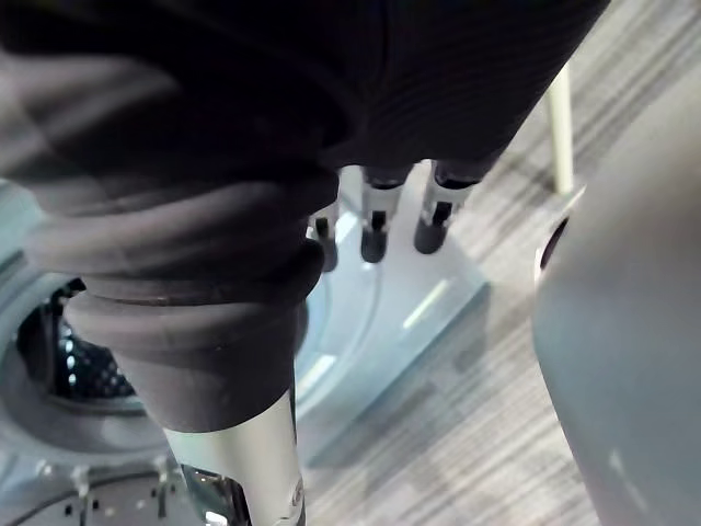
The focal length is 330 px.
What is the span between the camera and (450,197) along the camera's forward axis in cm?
14.3

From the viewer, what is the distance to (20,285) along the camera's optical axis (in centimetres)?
25.0

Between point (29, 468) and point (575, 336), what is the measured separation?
52.0cm

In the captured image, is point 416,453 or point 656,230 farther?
point 416,453

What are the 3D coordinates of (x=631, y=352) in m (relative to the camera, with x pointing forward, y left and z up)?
(0.139, -0.123, -0.032)

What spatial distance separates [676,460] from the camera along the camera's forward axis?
0.411 ft

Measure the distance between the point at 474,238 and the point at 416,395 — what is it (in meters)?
0.319

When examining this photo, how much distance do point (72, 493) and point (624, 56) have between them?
101.5 centimetres

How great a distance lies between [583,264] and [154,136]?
19.1cm

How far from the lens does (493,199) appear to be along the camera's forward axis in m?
0.620

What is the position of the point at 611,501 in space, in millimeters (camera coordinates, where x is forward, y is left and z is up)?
(160, -133, -111)

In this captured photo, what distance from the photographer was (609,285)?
15.1 centimetres

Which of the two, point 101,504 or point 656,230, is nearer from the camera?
point 656,230

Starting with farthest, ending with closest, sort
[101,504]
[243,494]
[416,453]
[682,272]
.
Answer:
[416,453] > [101,504] > [682,272] > [243,494]

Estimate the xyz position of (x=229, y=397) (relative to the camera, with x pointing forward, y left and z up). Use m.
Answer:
(0.068, 0.023, -0.025)

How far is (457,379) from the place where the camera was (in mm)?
596

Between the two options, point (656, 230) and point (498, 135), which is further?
point (656, 230)

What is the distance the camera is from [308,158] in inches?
2.38

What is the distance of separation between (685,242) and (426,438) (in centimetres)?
57.3

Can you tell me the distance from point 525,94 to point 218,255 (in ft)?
0.240

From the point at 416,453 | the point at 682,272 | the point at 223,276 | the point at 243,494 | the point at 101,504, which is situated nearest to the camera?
the point at 223,276

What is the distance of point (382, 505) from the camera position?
2.058 feet

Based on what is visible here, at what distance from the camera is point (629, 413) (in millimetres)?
143
